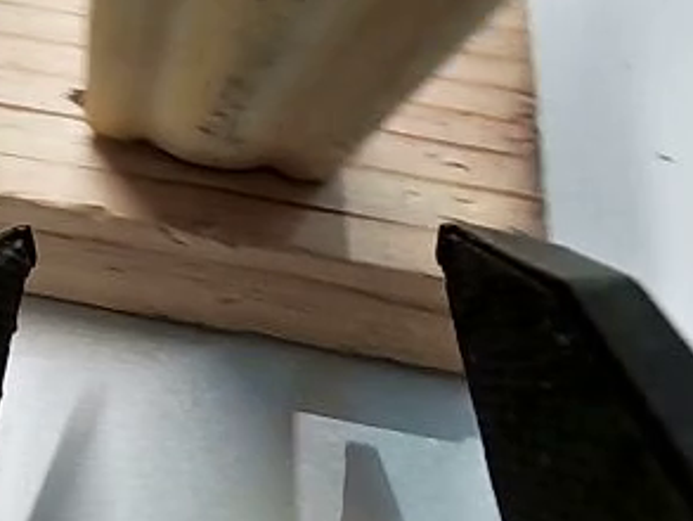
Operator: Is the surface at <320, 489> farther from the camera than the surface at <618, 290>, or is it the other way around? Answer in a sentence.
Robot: The surface at <320, 489> is further away.
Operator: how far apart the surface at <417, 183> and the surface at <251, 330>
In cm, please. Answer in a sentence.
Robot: It comes to 3.6 centimetres.
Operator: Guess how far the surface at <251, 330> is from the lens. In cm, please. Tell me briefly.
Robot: Around 11.9 centimetres.
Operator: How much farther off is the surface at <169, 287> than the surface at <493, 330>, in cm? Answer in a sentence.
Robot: My estimate is 2.4 centimetres.
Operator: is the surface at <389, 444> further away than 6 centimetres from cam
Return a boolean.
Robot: true
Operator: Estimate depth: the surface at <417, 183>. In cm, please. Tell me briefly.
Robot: Around 11.4 centimetres.
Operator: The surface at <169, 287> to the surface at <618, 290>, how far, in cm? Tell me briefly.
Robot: Somewhere around 6.4 centimetres.
